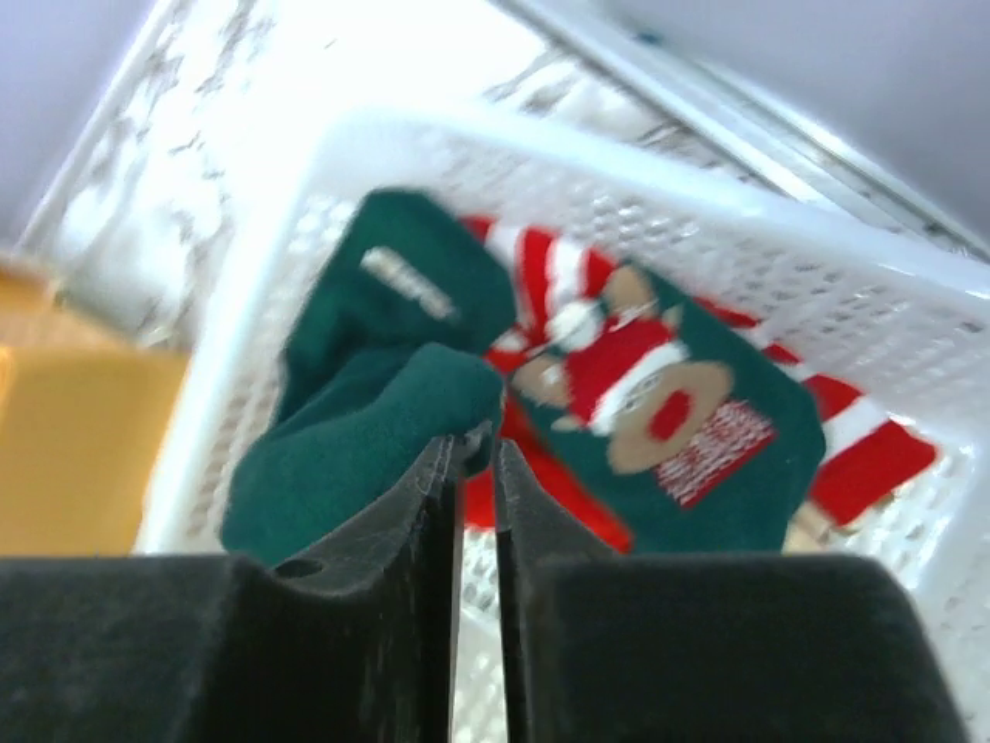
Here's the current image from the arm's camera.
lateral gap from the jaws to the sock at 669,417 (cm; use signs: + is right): 6.9
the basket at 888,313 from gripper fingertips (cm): 14.3
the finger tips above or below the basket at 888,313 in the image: below
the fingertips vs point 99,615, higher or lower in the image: higher
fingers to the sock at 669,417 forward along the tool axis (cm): 5.2
